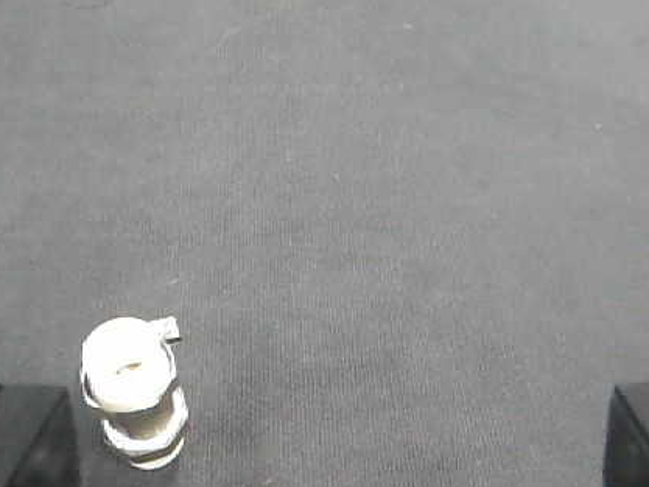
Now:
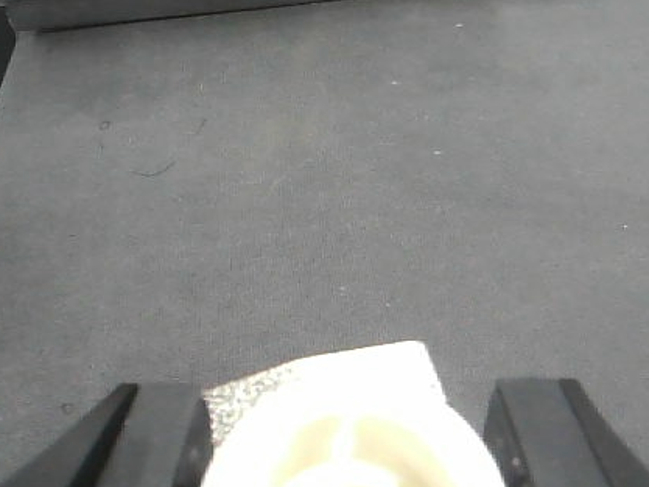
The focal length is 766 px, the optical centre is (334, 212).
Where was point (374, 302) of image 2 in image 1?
[321, 172]
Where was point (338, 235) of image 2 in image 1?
[290, 98]
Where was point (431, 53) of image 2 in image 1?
out of view
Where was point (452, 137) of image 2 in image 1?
[426, 13]
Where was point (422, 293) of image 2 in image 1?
[375, 168]
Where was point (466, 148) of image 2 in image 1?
[439, 26]
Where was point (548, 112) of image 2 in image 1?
[531, 0]
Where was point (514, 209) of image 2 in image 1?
[483, 94]
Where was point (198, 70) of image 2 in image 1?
out of view
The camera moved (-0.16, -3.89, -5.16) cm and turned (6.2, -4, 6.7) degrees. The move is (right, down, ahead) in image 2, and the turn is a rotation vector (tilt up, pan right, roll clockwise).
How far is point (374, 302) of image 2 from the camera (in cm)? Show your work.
Same point in image 1: (321, 172)
Lens distortion: small
Corrected for the turn = (321, 172) rotated by (-6.2, 4, -6.7) degrees = (375, 253)
Parallax in y = 253 - 302 = -49 px
Pixels from centre = 253 - 212 = 41 px
Depth = (focal length * move down - pixels from centre * move ahead) / parallax = (766 * (-3.89) - 41 * (-5.16)) / (-49) = (-2979.74 - (-211.56)) / (-49) = -2768.18 / (-49) = 56.5 cm
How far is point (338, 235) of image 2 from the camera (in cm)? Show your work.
Same point in image 1: (290, 98)
Lens distortion: small
Corrected for the turn = (290, 98) rotated by (-6.2, 4, -6.7) degrees = (336, 184)
Parallax in y = 184 - 235 = -51 px
Pixels from centre = 184 - 212 = -28 px
Depth = (focal length * move down - pixels from centre * move ahead) / parallax = (766 * (-3.89) - (-28) * (-5.16)) / (-51) = (-2979.74 - 144.48) / (-51) = -3124.22 / (-51) = 61.3 cm
